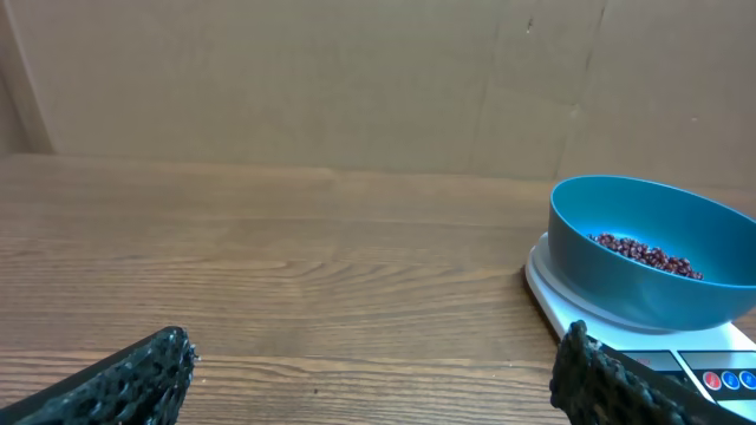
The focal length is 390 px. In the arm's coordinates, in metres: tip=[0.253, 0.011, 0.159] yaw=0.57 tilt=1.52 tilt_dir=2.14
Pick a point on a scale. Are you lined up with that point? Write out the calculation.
Scale: pixel (704, 358)
Going straight down, the gripper lands: below the picture
Gap right in the picture ≈ 0.261 m
Gap up in the picture ≈ 0.135 m
Picture right, in the arm's axes = (cos(yaw), sin(yaw)) = (cos(0.57), sin(0.57)) = (0.842, 0.540)
Picture up, in the arm's axes = (-sin(yaw), cos(yaw)) = (-0.540, 0.842)
Move = gap right · picture right + gap up · picture up = 0.261 · (0.842, 0.540) + 0.135 · (-0.540, 0.842) = (0.147, 0.255) m
Target = tip + move = (0.253, 0.011) + (0.147, 0.255) = (0.400, 0.266) m
Distance to move = √(0.147² + 0.255²) = 0.294 m
Lined up (within 0.02 m)? 0.294 ≥ 0.02, so no
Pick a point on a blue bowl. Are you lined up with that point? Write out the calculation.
Blue bowl: pixel (642, 210)
Going straight down, the gripper lands: below the picture
Gap right in the picture ≈ 0.270 m
Gap up in the picture ≈ 0.269 m
Picture right, in the arm's axes = (cos(yaw), sin(yaw)) = (cos(0.57), sin(0.57)) = (0.842, 0.540)
Picture up, in the arm's axes = (-sin(yaw), cos(yaw)) = (-0.540, 0.842)
Move = gap right · picture right + gap up · picture up = 0.270 · (0.842, 0.540) + 0.269 · (-0.540, 0.842) = (0.082, 0.372) m
Target = tip + move = (0.253, 0.011) + (0.082, 0.372) = (0.335, 0.383) m
Distance to move = √(0.082² + 0.372²) = 0.381 m
Lined up (within 0.02 m)? 0.381 ≥ 0.02, so no
